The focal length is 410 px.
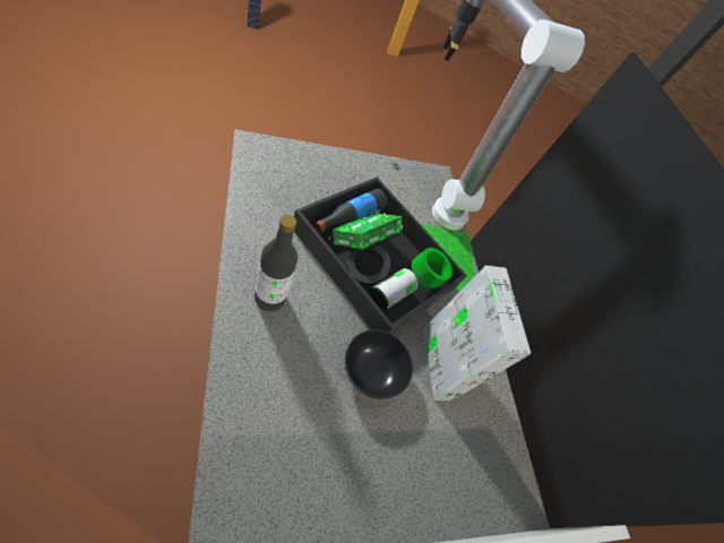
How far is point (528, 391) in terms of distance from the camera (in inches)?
58.25

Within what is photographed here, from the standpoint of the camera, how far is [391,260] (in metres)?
1.18

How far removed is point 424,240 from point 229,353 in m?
0.61

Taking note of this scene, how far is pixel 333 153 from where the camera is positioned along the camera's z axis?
135.8cm

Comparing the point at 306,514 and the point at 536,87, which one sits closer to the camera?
the point at 306,514

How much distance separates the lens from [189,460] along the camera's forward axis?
1440 millimetres

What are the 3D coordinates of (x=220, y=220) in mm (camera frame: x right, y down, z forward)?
(-687, -249, 2005)

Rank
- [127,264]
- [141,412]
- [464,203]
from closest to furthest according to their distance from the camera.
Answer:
1. [464,203]
2. [141,412]
3. [127,264]

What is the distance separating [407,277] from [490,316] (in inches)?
12.25

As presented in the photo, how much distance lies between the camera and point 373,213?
1250 mm

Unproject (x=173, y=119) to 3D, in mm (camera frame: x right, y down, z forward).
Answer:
(-1030, -832, 2264)

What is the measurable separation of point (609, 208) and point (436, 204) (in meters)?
0.50

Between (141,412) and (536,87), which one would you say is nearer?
(536,87)

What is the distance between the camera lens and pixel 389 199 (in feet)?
4.05

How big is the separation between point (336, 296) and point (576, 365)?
0.80 metres

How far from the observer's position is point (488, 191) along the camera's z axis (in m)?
2.73

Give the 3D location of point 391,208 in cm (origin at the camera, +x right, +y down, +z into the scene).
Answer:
(9.0, -18.8, 124.3)

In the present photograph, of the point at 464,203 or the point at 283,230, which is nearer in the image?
the point at 283,230

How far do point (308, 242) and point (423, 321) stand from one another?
37.4 cm

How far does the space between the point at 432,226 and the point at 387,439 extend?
66.9cm

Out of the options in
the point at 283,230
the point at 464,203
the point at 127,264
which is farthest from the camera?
the point at 127,264

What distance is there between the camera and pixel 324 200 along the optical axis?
3.717 ft

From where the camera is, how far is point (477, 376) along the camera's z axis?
0.85 m
